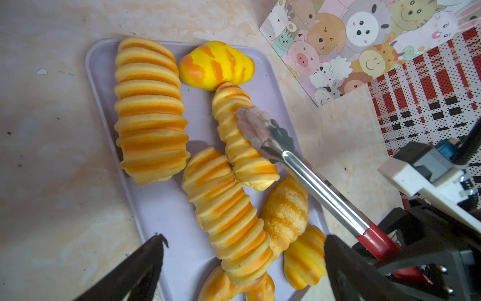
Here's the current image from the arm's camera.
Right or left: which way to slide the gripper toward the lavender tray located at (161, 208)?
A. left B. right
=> A
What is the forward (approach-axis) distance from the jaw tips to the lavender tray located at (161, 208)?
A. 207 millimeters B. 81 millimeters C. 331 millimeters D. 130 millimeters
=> B
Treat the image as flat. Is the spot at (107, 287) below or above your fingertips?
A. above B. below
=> B
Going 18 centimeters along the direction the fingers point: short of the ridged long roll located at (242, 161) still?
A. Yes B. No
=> B
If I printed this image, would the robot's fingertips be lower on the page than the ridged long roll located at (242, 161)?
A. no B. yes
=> B
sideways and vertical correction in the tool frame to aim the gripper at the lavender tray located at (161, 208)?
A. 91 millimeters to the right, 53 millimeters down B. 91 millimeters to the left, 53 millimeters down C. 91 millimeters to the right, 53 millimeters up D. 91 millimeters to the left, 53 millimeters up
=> B
